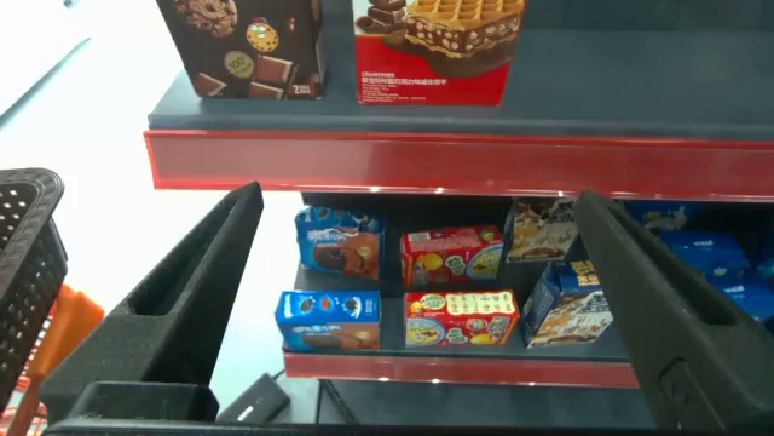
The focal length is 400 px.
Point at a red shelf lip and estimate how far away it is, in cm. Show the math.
Position in the image: (686, 168)
Opposite edges: (458, 193), (460, 135)
Apparent size = √((460 - 458)² + (193 - 135)²) = 58 px
Actual size ≈ 4.1 cm
Distance from the camera = focal length · actual size / apparent size = 400 · 4.1 / 58 = 28.3 cm
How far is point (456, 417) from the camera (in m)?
0.913
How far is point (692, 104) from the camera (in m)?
0.270
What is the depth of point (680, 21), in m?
0.355
